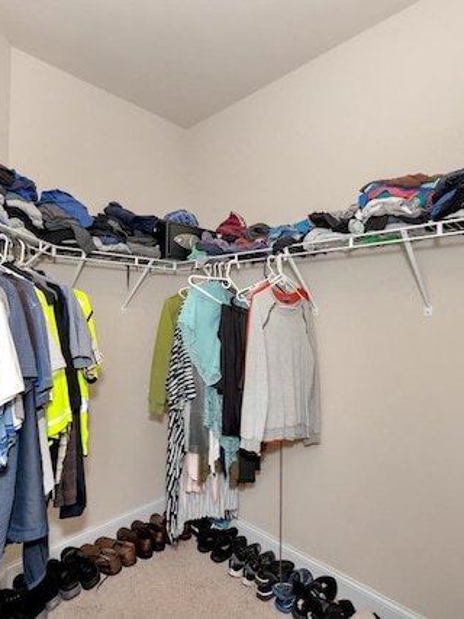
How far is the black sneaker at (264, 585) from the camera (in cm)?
190.9
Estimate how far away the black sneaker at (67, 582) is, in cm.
191.1
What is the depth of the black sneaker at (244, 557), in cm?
209.9
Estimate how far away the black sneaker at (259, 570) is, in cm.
202.9
